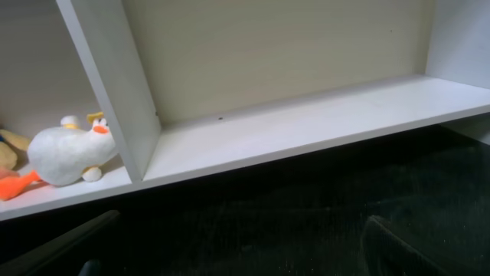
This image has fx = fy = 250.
Q1. For alignment with the white divider located at (96, 20), how should the TCP move across and up or down in its own frame (cm)? A rough figure will do. Return JSON. Count right and down as positive.
A1. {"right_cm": -17, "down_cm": -6}

Q2. Please say if the white duck plush located at (69, 150) is on the left or right of the tool. Return JSON.
A2. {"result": "left"}

Q3. Teleop check — nudging the hand 8 cm forward, would it still be short of the white duck plush located at (69, 150)? Return JSON.
A3. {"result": true}

Q4. The white divider located at (96, 20): still ahead of the fingertips after they advance 18 cm in the direction they face? Return JSON.
A4. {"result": true}

